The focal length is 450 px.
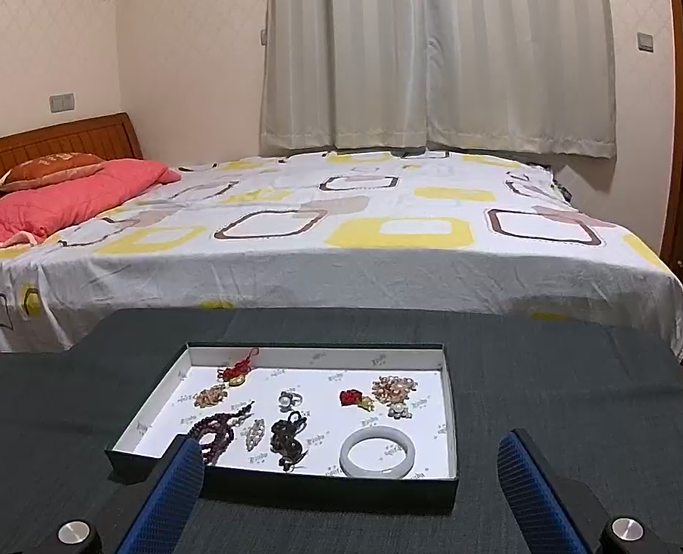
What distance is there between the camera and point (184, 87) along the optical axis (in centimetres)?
213.8

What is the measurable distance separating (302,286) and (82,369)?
382 mm

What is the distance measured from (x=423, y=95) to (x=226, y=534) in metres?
1.924

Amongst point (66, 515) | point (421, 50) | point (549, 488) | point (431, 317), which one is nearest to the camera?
point (549, 488)

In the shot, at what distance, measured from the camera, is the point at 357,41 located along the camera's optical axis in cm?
181.4

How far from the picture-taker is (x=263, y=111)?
6.877ft

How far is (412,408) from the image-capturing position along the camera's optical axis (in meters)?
0.449

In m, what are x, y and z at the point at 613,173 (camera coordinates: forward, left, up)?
(1.833, -1.299, 0.533)

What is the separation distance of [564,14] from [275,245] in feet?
5.776

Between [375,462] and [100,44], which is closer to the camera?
[375,462]

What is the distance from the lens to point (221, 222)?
1.028 metres

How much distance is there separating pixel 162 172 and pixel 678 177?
2418mm

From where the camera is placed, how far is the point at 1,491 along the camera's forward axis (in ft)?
1.110

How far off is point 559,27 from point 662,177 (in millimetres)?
897

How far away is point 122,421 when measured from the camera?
45.4 centimetres

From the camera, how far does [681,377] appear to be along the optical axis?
0.454 metres

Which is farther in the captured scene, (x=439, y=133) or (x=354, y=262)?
(x=439, y=133)

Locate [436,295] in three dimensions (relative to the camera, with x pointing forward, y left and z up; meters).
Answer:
(0.699, -0.150, -0.029)

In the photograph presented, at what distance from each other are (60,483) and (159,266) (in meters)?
0.519

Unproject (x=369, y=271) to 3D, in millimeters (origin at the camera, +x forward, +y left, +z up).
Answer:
(721, -46, 8)

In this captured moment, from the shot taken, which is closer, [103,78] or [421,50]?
[421,50]

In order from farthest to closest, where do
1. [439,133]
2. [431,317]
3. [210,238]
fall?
[439,133] → [210,238] → [431,317]

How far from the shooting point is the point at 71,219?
49.95 inches
